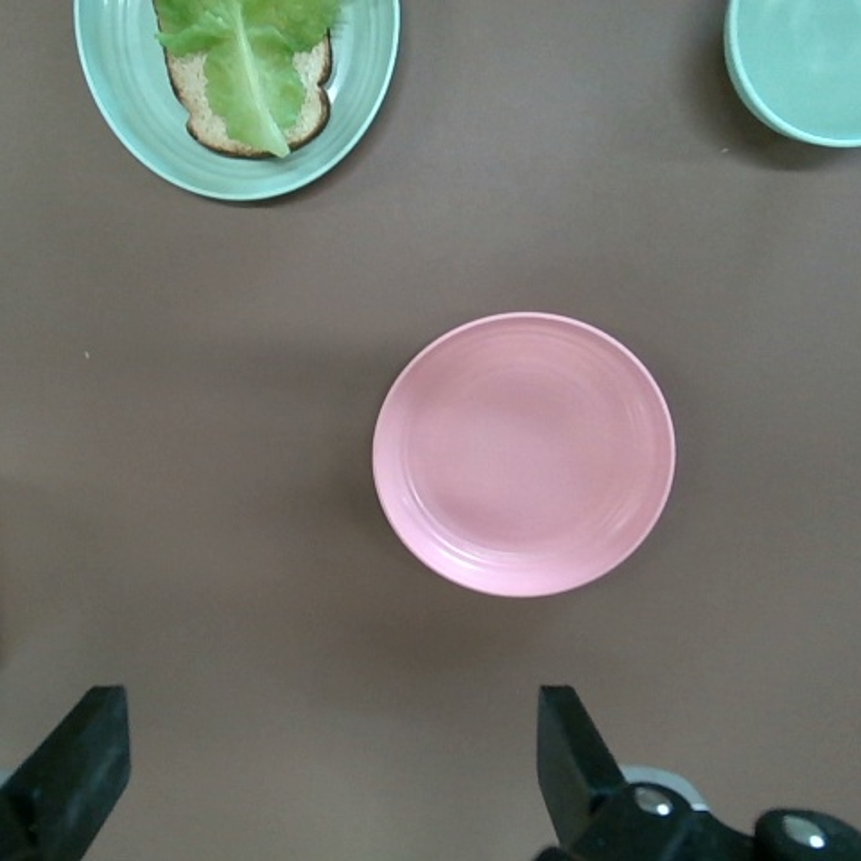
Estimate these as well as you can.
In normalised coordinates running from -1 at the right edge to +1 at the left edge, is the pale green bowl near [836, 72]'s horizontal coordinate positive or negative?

Negative

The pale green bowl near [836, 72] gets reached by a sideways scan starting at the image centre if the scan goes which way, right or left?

Right

